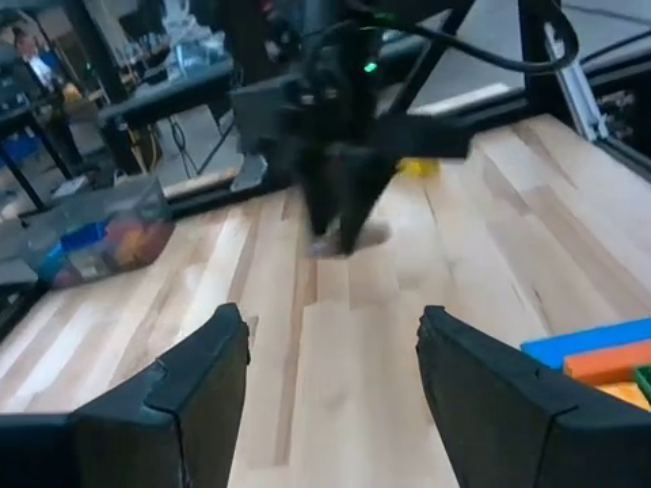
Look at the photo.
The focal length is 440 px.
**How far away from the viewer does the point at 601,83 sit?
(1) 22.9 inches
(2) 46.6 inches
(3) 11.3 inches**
(1) 22.9 inches

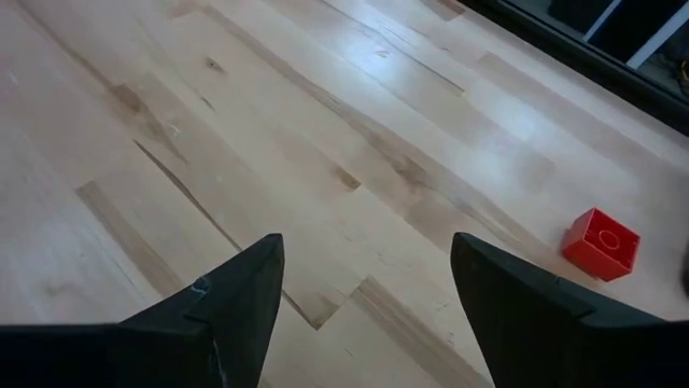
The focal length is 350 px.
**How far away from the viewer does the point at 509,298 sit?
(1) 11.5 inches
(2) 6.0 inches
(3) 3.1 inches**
(3) 3.1 inches

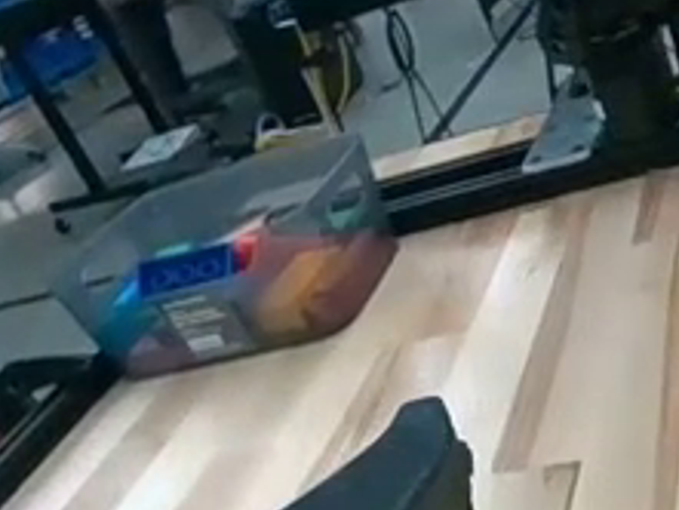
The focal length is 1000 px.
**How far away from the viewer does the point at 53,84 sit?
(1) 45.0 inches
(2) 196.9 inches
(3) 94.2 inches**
(2) 196.9 inches

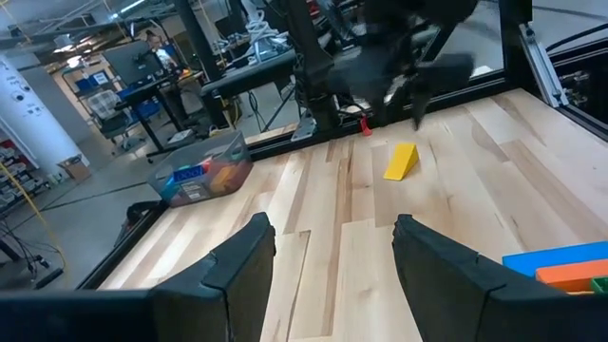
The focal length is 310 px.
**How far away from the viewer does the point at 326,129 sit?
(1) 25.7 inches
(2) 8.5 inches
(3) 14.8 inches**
(1) 25.7 inches

